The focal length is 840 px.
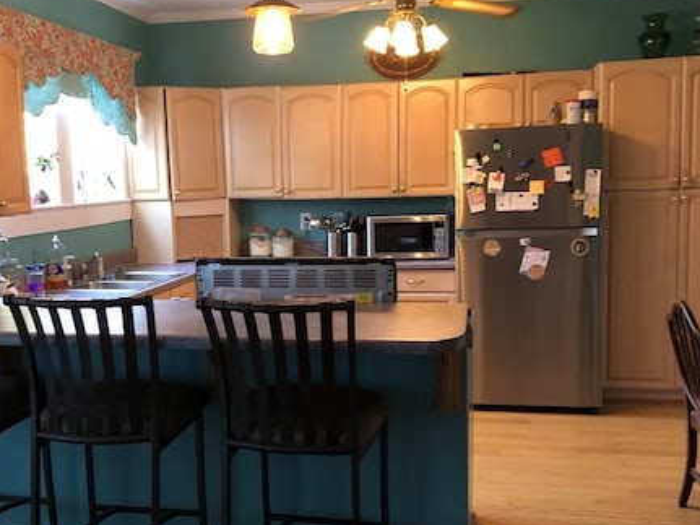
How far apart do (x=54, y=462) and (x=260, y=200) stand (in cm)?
311

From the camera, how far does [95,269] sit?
4.78 metres

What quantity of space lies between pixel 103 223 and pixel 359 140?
1.67 m

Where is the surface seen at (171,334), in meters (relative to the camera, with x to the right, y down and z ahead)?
(-0.52, 0.21, 2.43)

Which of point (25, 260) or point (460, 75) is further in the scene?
point (460, 75)

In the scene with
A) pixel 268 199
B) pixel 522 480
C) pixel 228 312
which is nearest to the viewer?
pixel 228 312

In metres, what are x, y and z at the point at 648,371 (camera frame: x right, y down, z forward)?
(1.75, 0.64, 5.03)

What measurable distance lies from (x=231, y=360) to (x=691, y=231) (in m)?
3.50

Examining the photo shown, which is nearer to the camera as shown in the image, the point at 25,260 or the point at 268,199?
the point at 25,260

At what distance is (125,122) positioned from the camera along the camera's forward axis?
507 centimetres

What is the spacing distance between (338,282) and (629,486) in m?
1.76

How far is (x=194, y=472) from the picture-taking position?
2836 millimetres

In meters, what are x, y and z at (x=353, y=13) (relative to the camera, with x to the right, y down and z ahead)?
(0.02, -1.62, 5.55)

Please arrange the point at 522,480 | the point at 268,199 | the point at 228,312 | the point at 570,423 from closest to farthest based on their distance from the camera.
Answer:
1. the point at 228,312
2. the point at 522,480
3. the point at 570,423
4. the point at 268,199

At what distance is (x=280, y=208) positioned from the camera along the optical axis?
5.78 m

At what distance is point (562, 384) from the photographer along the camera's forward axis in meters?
4.80

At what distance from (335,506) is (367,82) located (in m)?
3.41

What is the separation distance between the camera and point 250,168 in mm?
5456

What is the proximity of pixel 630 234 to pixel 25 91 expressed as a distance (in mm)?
3394

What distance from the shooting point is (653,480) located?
12.5ft

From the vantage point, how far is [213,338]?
224 cm

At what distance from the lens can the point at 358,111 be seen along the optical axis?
529 cm

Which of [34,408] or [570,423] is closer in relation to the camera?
[34,408]
